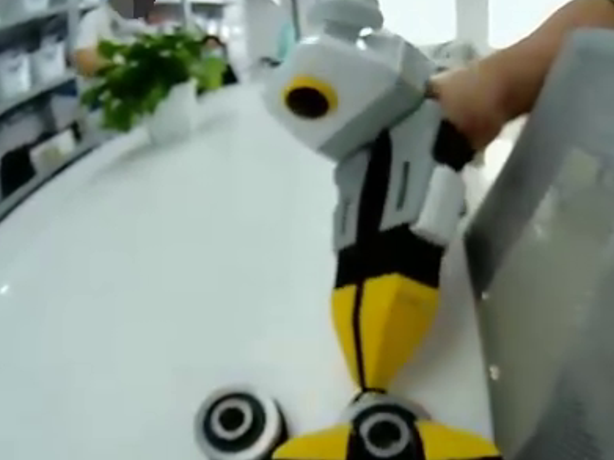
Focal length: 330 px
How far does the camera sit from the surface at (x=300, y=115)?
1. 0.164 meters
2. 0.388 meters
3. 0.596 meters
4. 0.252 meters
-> 1
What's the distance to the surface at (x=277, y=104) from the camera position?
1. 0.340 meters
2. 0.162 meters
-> 2
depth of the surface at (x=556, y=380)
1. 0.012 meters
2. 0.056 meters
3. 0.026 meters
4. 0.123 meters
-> 4
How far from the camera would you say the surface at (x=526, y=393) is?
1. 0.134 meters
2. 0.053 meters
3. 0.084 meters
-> 1
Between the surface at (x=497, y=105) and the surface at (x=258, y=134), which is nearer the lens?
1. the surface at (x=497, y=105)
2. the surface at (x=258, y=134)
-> 1
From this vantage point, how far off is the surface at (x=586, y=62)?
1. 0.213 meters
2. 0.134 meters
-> 2
